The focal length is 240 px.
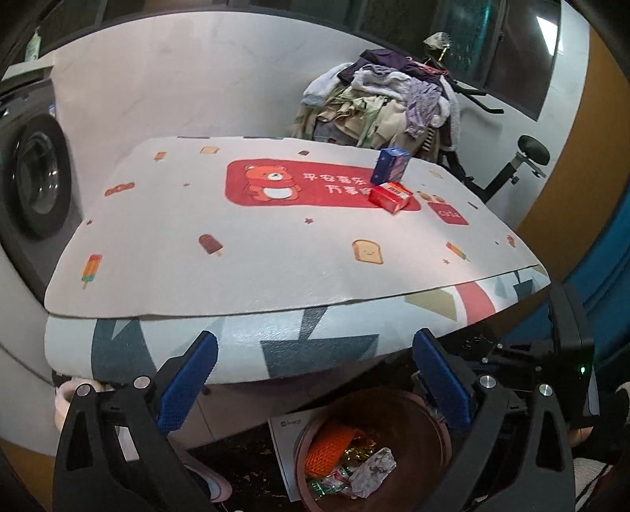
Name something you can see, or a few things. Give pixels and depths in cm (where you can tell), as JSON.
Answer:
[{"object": "red box", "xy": [389, 197], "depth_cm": 40.6}, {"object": "table", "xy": [276, 268], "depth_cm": 27.1}, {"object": "blue box", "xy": [394, 166], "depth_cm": 44.5}, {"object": "washing machine", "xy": [35, 177]}, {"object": "brown trash bin", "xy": [413, 433], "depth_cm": 35.3}, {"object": "crumpled white paper", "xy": [374, 468]}]

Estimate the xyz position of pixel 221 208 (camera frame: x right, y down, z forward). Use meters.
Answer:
(-0.134, -0.077, 0.328)

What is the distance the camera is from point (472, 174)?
1288 millimetres

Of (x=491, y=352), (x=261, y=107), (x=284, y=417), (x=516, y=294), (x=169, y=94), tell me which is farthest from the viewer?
(x=261, y=107)

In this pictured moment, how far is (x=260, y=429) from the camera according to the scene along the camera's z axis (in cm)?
52.5

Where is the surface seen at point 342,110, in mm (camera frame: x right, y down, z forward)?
(125, -652, 897)

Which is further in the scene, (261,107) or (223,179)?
(261,107)

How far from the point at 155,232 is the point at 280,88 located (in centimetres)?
113.4

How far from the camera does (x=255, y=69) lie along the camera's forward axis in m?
0.878

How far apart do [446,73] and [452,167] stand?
574 mm

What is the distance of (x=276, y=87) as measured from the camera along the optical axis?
3.274ft

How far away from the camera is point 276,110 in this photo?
1097 millimetres

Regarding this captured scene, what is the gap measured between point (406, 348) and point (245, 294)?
18.6 centimetres

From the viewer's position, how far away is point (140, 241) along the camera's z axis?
0.826ft

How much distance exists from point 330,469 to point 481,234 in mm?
579

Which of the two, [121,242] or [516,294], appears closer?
[121,242]

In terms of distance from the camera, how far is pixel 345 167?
526 millimetres

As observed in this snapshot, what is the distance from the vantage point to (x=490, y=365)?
17.9cm
